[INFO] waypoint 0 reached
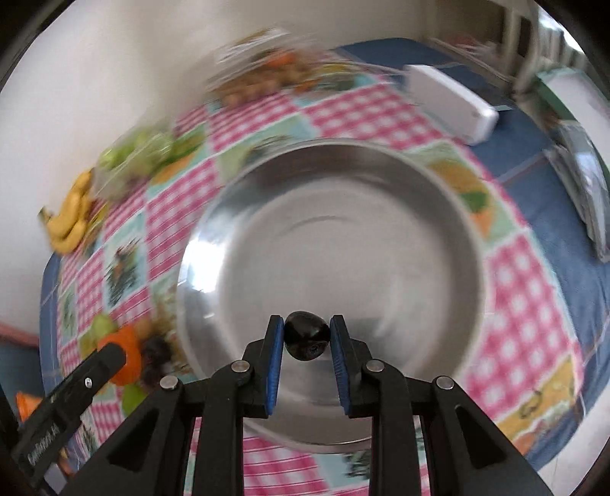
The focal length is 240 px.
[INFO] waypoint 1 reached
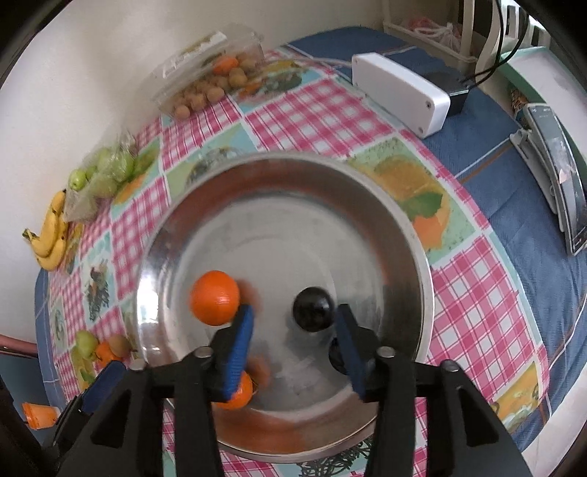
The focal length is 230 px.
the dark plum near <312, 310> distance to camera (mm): 137
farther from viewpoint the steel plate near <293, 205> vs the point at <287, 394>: steel plate near <293, 205>
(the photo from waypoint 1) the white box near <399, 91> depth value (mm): 157
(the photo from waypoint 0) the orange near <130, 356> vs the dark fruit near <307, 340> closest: dark fruit
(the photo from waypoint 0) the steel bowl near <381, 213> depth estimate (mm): 183
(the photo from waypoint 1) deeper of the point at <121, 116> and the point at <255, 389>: point at <121, 116>
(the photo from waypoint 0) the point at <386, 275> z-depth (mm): 169
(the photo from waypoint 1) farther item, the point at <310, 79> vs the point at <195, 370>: point at <310, 79>
